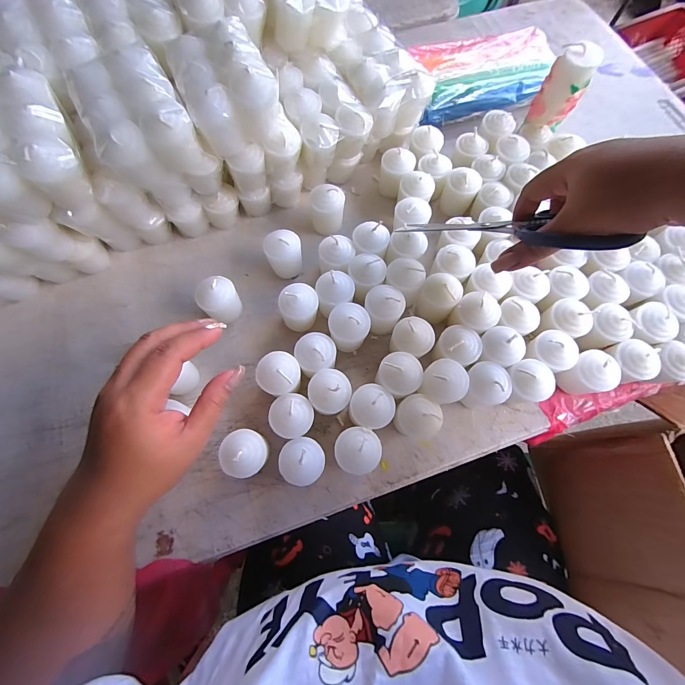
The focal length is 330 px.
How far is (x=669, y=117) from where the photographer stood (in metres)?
0.46

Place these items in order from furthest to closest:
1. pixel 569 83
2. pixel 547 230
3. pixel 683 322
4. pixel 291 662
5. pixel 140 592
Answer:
pixel 569 83, pixel 683 322, pixel 140 592, pixel 547 230, pixel 291 662

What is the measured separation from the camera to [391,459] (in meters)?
0.31

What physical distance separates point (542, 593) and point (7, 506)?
43.2 cm

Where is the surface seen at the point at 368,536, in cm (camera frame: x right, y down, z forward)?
(3.5, 26.3, 44.8)

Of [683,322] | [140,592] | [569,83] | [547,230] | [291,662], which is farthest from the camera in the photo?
[569,83]

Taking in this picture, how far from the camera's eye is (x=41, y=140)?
239mm

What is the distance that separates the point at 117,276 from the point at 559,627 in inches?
18.67

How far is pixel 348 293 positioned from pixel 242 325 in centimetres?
11.7

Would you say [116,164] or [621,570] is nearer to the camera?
[116,164]

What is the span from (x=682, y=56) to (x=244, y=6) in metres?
1.94

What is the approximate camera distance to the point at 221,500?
291 millimetres

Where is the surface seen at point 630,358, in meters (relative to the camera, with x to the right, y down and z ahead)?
(0.259, 0.014, 0.306)

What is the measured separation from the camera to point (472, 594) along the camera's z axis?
22.4cm

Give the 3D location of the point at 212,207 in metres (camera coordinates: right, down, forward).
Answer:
(-0.139, -0.144, 0.351)

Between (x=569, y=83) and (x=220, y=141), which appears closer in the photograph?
(x=220, y=141)

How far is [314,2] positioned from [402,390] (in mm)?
371

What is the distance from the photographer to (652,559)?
353 mm

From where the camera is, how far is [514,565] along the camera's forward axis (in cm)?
39.7

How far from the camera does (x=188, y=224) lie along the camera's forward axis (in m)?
0.36

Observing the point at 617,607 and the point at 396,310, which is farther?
the point at 617,607

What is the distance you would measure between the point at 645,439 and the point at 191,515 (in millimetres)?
477

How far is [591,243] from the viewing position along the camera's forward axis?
0.736 ft
